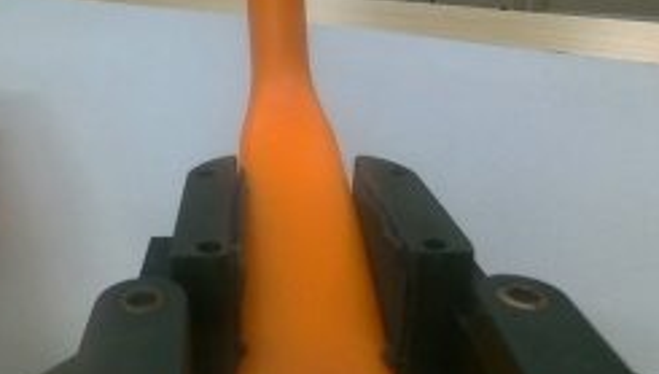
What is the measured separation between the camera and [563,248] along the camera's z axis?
0.734ft

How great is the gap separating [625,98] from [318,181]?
0.241m

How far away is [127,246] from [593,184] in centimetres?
18.9

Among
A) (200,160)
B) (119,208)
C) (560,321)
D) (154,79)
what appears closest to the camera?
(560,321)

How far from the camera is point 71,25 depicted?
0.409 m

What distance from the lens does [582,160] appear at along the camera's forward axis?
0.868ft

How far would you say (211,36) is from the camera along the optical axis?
0.380m

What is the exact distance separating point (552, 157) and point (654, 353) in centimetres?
9.9

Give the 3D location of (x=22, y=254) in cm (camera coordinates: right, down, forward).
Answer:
(-12.5, 2.8, 22.4)

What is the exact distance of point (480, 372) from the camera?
7.5 cm

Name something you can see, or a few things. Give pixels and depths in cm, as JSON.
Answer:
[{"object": "brush", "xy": [294, 173], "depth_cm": 11.2}]

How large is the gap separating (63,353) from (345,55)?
0.233 meters

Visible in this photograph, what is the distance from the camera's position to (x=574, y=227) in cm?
23.3

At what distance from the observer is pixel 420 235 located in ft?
0.272

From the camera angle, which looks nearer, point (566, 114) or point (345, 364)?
point (345, 364)

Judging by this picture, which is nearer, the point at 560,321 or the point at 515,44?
the point at 560,321

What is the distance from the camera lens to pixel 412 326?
0.081 meters

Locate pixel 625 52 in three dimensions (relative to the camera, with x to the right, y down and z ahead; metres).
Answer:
(0.177, -0.082, 0.381)
